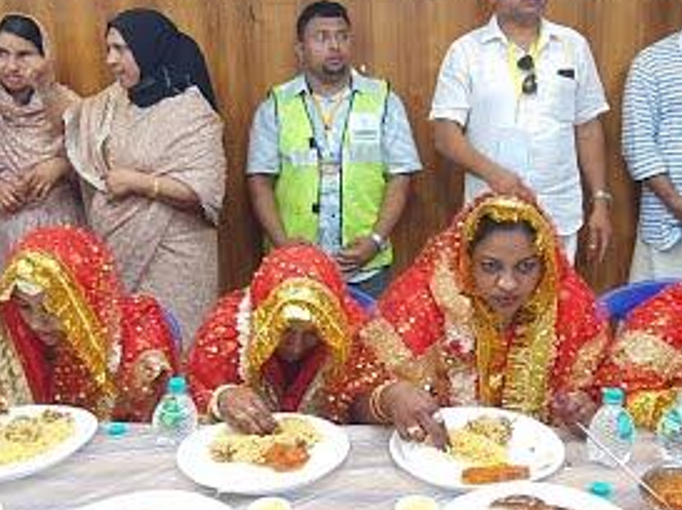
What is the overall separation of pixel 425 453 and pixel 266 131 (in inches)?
92.8

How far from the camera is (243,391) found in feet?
7.30

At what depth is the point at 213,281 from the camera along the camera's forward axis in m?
3.98

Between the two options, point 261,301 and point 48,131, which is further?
point 48,131

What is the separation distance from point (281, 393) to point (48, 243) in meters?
0.81

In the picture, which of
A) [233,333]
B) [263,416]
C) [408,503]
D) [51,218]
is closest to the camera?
[408,503]

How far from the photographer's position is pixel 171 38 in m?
3.83

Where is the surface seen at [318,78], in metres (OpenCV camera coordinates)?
(-0.10, -0.83, 3.92)

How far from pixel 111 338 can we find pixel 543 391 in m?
1.29

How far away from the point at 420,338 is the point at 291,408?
0.45m

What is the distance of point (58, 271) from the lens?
231cm

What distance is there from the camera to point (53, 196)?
3.89 metres

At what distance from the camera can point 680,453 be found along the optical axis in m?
1.95

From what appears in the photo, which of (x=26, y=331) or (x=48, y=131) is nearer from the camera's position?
(x=26, y=331)

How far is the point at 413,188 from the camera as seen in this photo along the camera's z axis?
14.7 ft

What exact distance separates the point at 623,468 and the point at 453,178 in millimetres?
2741

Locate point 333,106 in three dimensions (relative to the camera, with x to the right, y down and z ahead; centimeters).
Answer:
(-3, -70, 392)

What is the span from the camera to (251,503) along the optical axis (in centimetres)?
181

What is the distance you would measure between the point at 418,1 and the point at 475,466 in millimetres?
2939

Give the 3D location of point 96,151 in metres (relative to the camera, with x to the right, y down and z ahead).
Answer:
(-1.10, -0.47, 3.77)

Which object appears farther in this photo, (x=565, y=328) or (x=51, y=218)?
(x=51, y=218)

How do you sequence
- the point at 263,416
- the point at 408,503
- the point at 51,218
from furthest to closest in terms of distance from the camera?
the point at 51,218
the point at 263,416
the point at 408,503

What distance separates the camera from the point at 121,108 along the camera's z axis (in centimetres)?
379
